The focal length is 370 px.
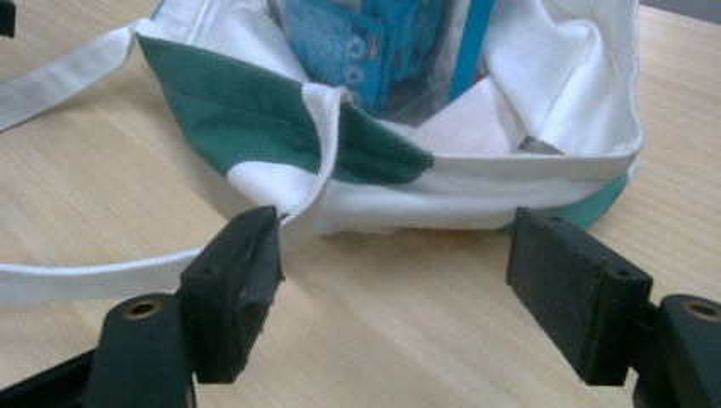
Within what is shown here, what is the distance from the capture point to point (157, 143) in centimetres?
23.8

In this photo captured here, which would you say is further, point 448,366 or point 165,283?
point 448,366

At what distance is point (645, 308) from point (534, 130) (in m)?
0.128

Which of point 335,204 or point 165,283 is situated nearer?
point 165,283

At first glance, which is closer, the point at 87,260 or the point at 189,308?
the point at 189,308

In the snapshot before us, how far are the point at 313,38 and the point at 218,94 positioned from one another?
0.059 meters

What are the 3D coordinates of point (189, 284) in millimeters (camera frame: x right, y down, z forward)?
(-30, 14, 66)

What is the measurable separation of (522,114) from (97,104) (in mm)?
281

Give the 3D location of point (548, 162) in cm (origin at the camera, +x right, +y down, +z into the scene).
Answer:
(7.3, -1.7, 14.3)

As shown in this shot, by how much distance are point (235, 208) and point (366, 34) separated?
0.115 m

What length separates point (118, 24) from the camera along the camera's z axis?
13.02 inches

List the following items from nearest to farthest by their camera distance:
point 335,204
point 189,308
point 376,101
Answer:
point 189,308
point 335,204
point 376,101

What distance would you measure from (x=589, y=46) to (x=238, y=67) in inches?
6.81

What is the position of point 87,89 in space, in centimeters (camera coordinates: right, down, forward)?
(-20.2, -8.6, 27.2)

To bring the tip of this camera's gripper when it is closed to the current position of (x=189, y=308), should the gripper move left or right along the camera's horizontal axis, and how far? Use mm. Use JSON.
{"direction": "left", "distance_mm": 40}

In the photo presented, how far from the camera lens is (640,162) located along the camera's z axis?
227mm

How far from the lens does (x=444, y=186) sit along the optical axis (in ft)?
0.502

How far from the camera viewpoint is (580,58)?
0.182 meters

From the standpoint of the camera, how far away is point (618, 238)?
19.7cm

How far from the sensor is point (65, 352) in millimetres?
163

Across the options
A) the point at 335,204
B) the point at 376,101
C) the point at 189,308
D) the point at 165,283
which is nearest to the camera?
the point at 189,308

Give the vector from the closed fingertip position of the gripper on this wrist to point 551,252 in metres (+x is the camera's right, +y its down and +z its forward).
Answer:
(0.035, 0.003, -0.029)

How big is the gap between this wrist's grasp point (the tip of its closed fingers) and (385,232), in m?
0.073

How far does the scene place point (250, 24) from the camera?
0.676 ft

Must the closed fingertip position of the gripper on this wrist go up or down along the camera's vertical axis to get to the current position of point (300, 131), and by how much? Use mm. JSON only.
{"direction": "up", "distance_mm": 43}

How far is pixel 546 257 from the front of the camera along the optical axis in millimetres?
85

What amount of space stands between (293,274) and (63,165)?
0.555ft
